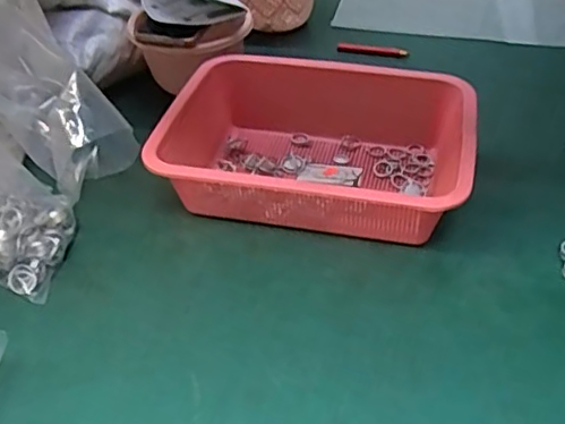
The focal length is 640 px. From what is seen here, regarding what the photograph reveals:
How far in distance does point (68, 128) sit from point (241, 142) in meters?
0.21

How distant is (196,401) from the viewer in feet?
1.60

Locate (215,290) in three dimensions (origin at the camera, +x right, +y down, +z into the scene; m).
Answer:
(-0.059, 0.070, 0.569)

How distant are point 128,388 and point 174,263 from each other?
0.13 metres

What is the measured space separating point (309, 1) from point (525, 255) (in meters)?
0.52

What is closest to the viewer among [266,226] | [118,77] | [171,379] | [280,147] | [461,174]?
[171,379]

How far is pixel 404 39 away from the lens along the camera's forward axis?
89.1cm

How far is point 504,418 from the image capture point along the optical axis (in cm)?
46.0

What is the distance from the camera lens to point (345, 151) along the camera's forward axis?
0.72 meters

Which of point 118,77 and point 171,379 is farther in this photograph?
point 118,77

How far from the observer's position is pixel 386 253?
59.8 centimetres

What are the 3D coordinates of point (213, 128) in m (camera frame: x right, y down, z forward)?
(-0.076, -0.092, 0.712)

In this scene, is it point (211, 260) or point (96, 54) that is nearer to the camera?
point (211, 260)

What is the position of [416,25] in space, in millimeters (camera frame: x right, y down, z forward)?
(201, -280, 951)

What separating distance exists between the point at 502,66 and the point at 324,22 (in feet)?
0.91

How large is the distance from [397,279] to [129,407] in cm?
24.9

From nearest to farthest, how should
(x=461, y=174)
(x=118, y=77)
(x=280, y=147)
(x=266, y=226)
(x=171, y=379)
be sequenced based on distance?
(x=171, y=379), (x=461, y=174), (x=266, y=226), (x=280, y=147), (x=118, y=77)

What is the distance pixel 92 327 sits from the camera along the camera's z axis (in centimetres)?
54.6

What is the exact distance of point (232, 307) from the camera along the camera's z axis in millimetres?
554

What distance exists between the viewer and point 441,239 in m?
0.61

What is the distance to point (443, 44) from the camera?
896mm

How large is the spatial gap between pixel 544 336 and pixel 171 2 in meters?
0.56

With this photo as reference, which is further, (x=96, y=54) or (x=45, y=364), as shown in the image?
(x=96, y=54)
